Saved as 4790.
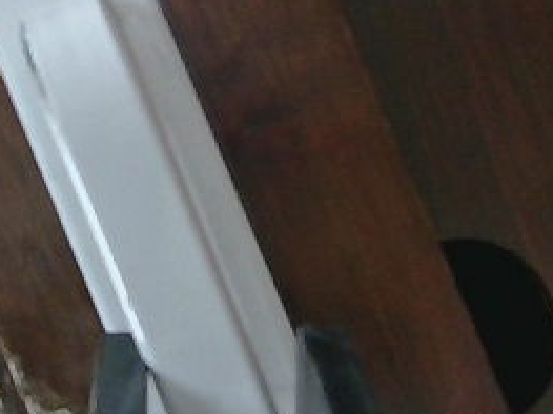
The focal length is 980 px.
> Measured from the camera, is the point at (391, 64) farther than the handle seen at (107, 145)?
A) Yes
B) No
A) Yes
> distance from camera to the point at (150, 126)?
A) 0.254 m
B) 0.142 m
B) 0.142 m
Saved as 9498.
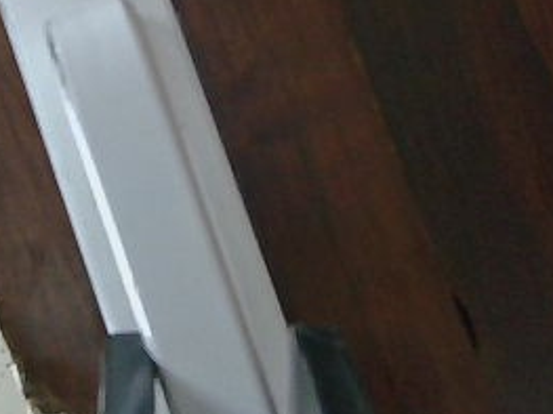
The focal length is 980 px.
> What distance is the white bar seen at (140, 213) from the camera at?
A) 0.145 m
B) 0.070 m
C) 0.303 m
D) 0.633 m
A) 0.145 m
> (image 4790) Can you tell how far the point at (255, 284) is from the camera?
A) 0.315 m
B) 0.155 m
B) 0.155 m
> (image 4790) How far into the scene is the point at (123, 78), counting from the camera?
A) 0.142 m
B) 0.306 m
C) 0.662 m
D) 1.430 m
A) 0.142 m
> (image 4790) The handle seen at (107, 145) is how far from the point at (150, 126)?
0.007 m.
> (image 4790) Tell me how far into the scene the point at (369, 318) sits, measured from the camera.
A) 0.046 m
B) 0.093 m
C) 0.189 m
C) 0.189 m
